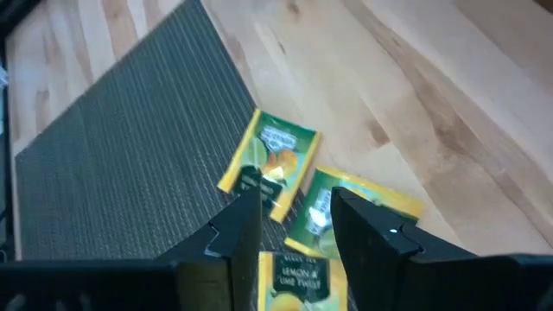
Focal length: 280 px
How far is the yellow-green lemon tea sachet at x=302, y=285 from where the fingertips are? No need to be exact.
5 in
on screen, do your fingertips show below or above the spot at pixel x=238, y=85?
below
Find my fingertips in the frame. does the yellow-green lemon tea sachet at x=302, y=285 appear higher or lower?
lower
